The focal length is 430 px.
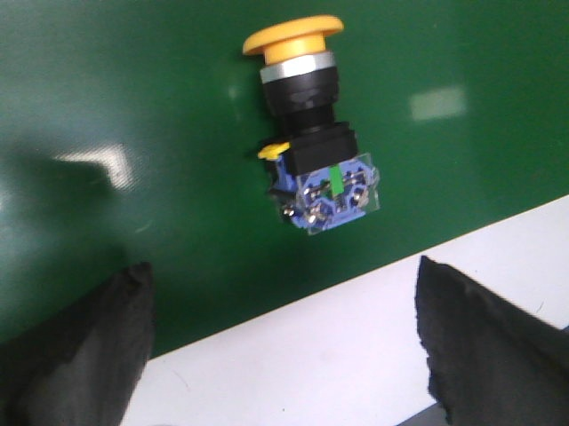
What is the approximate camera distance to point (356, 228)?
0.200 meters

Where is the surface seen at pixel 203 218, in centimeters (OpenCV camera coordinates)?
(-3.3, 1.0, 17.5)

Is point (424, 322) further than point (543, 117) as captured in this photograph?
No

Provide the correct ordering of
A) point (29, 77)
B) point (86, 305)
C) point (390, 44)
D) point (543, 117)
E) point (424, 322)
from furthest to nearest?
point (543, 117) > point (390, 44) > point (29, 77) > point (424, 322) > point (86, 305)

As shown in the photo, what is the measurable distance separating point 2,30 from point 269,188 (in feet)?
0.355

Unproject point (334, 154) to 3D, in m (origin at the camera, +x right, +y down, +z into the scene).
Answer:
(0.018, -0.014, 0.159)

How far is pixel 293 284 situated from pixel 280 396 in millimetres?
105

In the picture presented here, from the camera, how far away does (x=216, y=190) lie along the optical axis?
0.578 feet

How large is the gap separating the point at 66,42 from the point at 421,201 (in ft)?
0.523

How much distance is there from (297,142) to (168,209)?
2.24 inches

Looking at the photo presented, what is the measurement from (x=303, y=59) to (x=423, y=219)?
0.101 m

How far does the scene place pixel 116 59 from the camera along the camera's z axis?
0.522 ft

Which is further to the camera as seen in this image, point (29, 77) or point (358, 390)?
point (358, 390)

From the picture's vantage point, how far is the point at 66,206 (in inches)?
6.05

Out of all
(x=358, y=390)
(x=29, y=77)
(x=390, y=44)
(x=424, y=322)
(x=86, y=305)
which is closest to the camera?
(x=86, y=305)

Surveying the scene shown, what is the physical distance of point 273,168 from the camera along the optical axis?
17.6cm

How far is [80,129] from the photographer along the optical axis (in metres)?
0.155

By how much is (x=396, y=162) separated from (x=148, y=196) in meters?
0.107

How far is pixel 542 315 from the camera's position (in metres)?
0.359

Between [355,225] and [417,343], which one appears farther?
[417,343]

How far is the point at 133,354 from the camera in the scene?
3.90 inches

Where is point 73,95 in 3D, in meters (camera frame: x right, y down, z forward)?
(-0.074, -0.034, 0.153)

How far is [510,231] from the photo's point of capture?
1.107 feet
